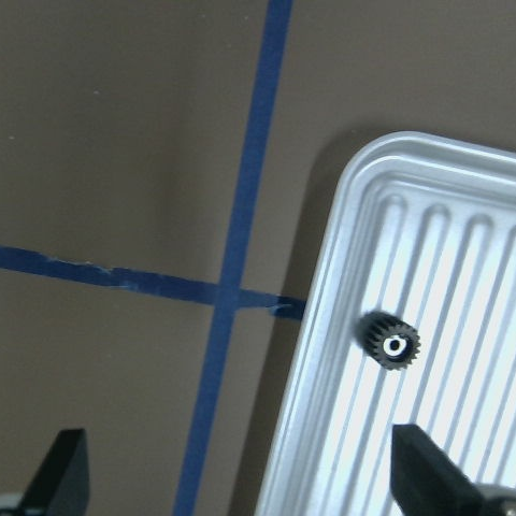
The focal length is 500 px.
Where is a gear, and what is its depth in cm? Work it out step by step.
Location: (388, 339)
Edge pixels: (374, 358), (400, 320)
Apparent size = sqrt((400 - 374)^2 + (358 - 320)^2) = 46 px
True size: about 2.0 cm
Distance from the camera = focal length * true size / apparent size = 500 * 2.0 / 46 = 21.7 cm
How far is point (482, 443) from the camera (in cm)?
23.5
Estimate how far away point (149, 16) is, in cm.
20.5
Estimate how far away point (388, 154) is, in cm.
21.2
